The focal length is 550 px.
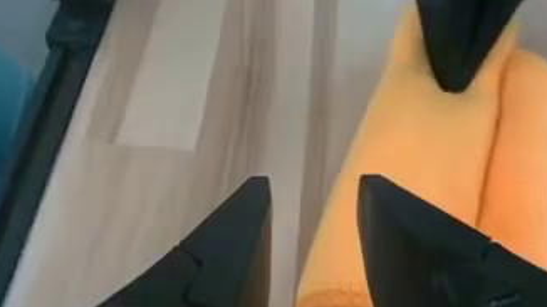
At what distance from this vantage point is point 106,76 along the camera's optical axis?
9.33 inches

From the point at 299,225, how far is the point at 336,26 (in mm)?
103

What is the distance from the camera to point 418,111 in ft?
0.681

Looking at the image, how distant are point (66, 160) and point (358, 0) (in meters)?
0.154

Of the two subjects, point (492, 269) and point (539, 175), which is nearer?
point (492, 269)

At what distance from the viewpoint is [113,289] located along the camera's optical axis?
0.622 ft

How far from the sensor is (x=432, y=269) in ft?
0.239

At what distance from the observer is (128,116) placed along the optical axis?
226mm

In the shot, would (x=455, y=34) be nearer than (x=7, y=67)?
Yes

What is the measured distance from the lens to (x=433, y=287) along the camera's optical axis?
0.240 ft

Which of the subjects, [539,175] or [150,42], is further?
[150,42]

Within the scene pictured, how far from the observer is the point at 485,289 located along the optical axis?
65 millimetres

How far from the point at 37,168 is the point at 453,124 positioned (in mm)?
167

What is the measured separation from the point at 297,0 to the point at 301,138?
8.0 centimetres

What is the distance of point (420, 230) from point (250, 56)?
0.176 metres

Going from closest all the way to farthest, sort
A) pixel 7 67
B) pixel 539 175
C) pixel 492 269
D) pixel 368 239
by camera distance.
pixel 492 269, pixel 368 239, pixel 539 175, pixel 7 67

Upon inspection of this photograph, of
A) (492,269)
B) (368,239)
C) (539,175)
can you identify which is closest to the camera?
(492,269)

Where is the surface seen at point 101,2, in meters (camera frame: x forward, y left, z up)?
(0.241, 0.079, 0.069)

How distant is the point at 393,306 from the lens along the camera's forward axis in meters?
0.088

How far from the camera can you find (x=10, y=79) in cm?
49.1

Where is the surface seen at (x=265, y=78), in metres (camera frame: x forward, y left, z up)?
(0.238, 0.003, 0.033)

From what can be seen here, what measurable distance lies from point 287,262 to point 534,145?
0.099 metres

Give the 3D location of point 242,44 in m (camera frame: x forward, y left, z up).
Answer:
(0.248, 0.014, 0.050)
